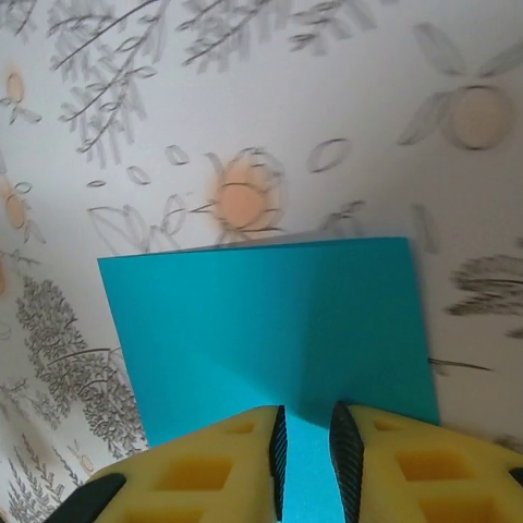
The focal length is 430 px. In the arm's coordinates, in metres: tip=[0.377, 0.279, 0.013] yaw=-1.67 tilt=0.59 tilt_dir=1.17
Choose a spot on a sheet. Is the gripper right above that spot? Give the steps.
Sheet: at (265, 327)
Spot straight below the gripper: (321, 418)
Offset right in the picture ≈ -0.015 m
Offset up in the picture ≈ 0.020 m
Picture right, in the arm's axes = (cos(yaw), sin(yaw)) = (cos(-1.67), sin(-1.67)) = (-0.099, -0.995)
Picture up, in the arm's axes = (-sin(yaw), cos(yaw)) = (0.995, -0.099)
Move = offset right * picture right + offset up * picture up = -0.015 * (-0.099, -0.995) + 0.020 * (0.995, -0.099) = (0.021, 0.013) m
Target = tip + move = (0.377, 0.279) + (0.021, 0.013) = (0.398, 0.292) m
Distance to move = sqrt(0.021^2 + 0.013^2) = 0.025 m
Lined up (within 0.02 m)? 0.025 >= 0.02, so no
